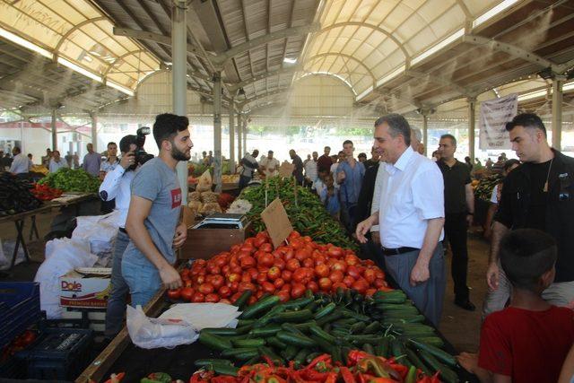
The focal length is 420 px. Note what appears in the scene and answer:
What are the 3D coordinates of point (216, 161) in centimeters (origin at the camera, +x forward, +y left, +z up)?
(1206, 200, 84)

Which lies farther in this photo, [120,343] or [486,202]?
[486,202]

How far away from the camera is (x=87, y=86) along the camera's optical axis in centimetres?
1952

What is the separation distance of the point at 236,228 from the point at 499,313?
2.75m

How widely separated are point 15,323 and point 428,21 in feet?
54.9

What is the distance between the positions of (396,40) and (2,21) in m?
14.9

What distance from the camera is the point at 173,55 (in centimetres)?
628

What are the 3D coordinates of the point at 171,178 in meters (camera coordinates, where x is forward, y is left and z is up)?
(2.72, 0.74, 0.08)

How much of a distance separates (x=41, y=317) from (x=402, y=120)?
291 centimetres

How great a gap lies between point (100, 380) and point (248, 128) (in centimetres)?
3329

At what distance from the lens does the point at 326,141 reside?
103ft

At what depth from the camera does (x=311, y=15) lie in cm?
1090

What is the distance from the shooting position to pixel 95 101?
23.0m

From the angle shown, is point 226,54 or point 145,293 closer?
point 145,293

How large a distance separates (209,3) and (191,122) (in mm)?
21680

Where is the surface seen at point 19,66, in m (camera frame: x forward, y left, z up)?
(14.86, 9.36, 4.36)

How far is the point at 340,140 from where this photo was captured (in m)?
31.4

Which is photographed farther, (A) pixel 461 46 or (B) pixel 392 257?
(A) pixel 461 46

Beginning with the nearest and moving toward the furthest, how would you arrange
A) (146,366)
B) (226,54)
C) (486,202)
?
1. (146,366)
2. (486,202)
3. (226,54)

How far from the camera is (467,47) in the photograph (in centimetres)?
1252

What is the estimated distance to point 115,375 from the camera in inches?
70.1

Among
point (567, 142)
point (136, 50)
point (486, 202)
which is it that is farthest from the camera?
point (567, 142)

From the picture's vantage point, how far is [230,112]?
17438 millimetres
